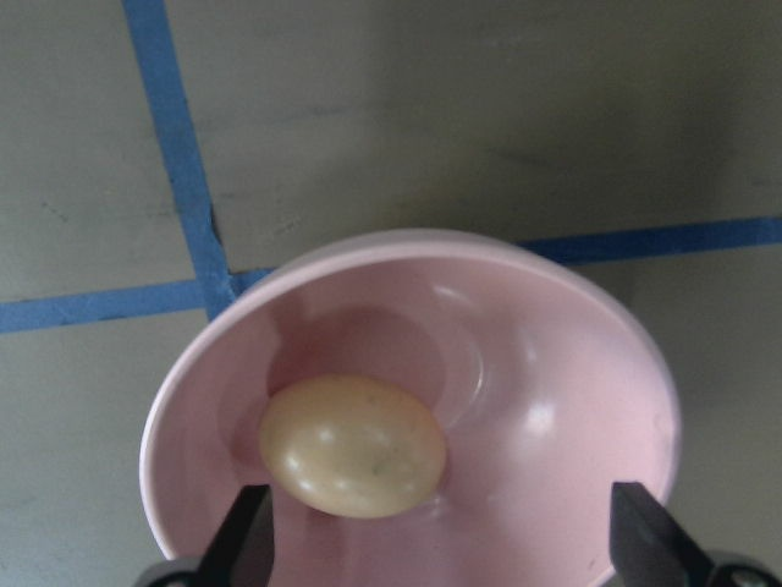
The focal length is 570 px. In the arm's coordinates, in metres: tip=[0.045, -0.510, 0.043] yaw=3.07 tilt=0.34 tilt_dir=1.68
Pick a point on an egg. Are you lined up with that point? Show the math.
Egg: at (348, 443)
Where the gripper would land: (431, 460)
Gap right in the image ≈ -0.025 m
Gap up in the image ≈ 0.010 m
Image right, in the arm's axes = (cos(yaw), sin(yaw)) = (cos(3.07), sin(3.07)) = (-0.997, 0.072)
Image up, in the arm's axes = (-sin(yaw), cos(yaw)) = (-0.072, -0.997)
Move = gap right × image right + gap up × image up = -0.025 × (-0.997, 0.072) + 0.010 × (-0.072, -0.997) = (0.024, -0.012) m
New position = tip + move = (0.045, -0.510) + (0.024, -0.012) = (0.069, -0.522) m
Length of the move = √(0.024² + (-0.012)²) = 0.027 m
Lined up (within 0.02 m)? 0.027 ≥ 0.02, so no
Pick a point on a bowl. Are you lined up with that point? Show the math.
Bowl: at (546, 388)
Where the gripper would land: (431, 460)
Gap right in the image ≈ 0.038 m
Gap up in the image ≈ 0.018 m
Image right, in the arm's axes = (cos(yaw), sin(yaw)) = (cos(3.07), sin(3.07)) = (-0.997, 0.072)
Image up, in the arm's axes = (-sin(yaw), cos(yaw)) = (-0.072, -0.997)
Move = gap right × image right + gap up × image up = 0.038 × (-0.997, 0.072) + 0.018 × (-0.072, -0.997) = (-0.039, -0.015) m
New position = tip + move = (0.045, -0.510) + (-0.039, -0.015) = (0.006, -0.525) m
Length of the move = √((-0.039)² + (-0.015)²) = 0.042 m
Lined up (within 0.02 m)? 0.042 ≥ 0.02, so no
